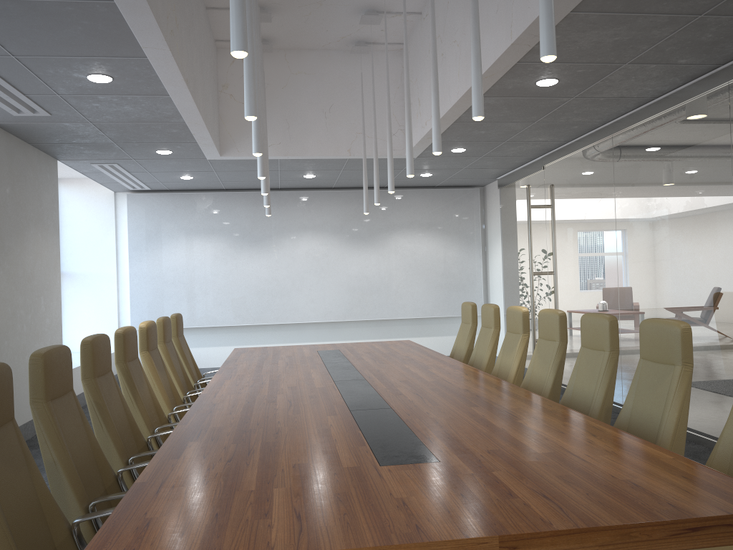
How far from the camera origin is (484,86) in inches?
235

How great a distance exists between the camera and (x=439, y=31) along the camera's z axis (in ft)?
23.0

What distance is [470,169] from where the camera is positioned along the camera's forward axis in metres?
10.5

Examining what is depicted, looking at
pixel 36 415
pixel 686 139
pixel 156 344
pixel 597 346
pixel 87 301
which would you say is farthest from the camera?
pixel 87 301

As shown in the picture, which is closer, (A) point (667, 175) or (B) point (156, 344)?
(B) point (156, 344)

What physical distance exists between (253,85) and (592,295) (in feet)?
19.8

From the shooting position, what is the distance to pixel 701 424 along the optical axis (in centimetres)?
615

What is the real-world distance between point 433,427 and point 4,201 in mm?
5835

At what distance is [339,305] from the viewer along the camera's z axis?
11960mm

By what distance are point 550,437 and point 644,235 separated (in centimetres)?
465

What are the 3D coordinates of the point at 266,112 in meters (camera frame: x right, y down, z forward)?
(-1.39, -2.26, 8.87)

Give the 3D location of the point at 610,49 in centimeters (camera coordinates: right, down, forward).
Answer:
(197, -183, 514)

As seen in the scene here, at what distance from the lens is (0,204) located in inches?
270

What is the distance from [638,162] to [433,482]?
577cm

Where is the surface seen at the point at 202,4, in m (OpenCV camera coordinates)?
(-1.85, -3.05, 7.16)

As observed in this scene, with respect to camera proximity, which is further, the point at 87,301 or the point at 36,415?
the point at 87,301

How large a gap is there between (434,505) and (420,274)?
32.9 ft

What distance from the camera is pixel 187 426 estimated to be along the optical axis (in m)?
3.63

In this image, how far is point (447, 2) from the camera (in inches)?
263

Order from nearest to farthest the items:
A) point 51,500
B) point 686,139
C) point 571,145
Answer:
point 51,500
point 686,139
point 571,145

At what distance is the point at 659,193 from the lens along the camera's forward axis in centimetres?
671

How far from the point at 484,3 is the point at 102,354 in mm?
4208

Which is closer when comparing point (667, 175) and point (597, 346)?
point (597, 346)
